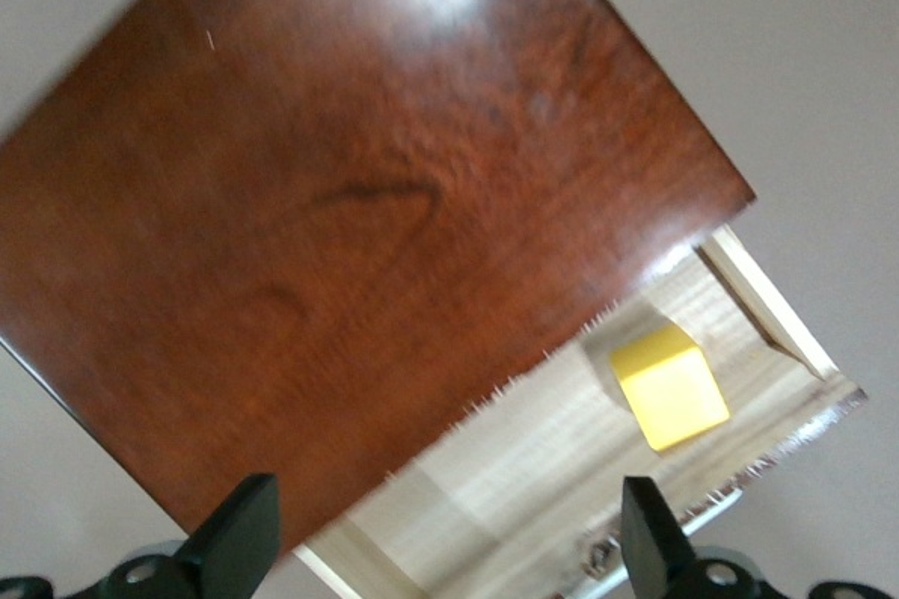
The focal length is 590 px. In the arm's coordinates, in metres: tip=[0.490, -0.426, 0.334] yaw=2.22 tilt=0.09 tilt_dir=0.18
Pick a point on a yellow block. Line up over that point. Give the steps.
Yellow block: at (667, 387)
Where the gripper would land: (476, 367)
Offset right in the picture ≈ 0.106 m
Offset up in the picture ≈ -0.025 m
Picture right, in the arm's axes = (cos(yaw), sin(yaw)) = (cos(2.22), sin(2.22)) = (-0.605, 0.797)
Picture up, in the arm's axes = (-sin(yaw), cos(yaw)) = (-0.797, -0.605)
Move = offset right · picture right + offset up · picture up = 0.106 · (-0.605, 0.797) + (-0.025) · (-0.797, -0.605) = (-0.044, 0.100) m
New position = tip + move = (0.490, -0.426) + (-0.044, 0.100) = (0.446, -0.326) m
Length of the move = √((-0.044)² + 0.100²) = 0.109 m
Lined up to begin with (within 0.02 m)? 0.109 ≥ 0.02, so no
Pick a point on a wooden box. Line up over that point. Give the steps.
Wooden box: at (331, 204)
Where the gripper would land: (476, 367)
Offset right in the picture ≈ -0.069 m
Offset up in the picture ≈ 0.083 m
Picture right, in the arm's axes = (cos(yaw), sin(yaw)) = (cos(2.22), sin(2.22)) = (-0.605, 0.797)
Picture up, in the arm's axes = (-sin(yaw), cos(yaw)) = (-0.797, -0.605)
Move = offset right · picture right + offset up · picture up = -0.069 · (-0.605, 0.797) + 0.083 · (-0.797, -0.605) = (-0.024, -0.105) m
New position = tip + move = (0.490, -0.426) + (-0.024, -0.105) = (0.466, -0.531) m
Length of the move = √((-0.024)² + (-0.105)²) = 0.108 m
Lined up to begin with (within 0.02 m)? 0.108 ≥ 0.02, so no
